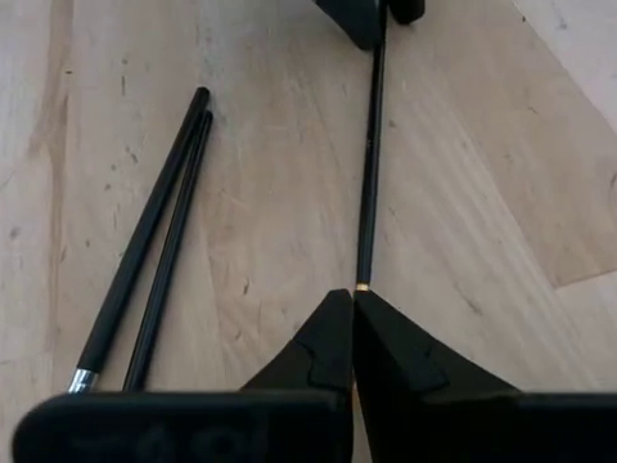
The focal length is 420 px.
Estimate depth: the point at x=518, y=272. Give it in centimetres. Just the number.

11.9

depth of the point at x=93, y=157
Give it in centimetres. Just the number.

15.2

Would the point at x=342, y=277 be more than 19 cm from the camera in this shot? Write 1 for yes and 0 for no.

0

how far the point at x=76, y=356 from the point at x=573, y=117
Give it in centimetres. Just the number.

17.8

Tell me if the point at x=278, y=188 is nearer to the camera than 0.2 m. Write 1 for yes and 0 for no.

1

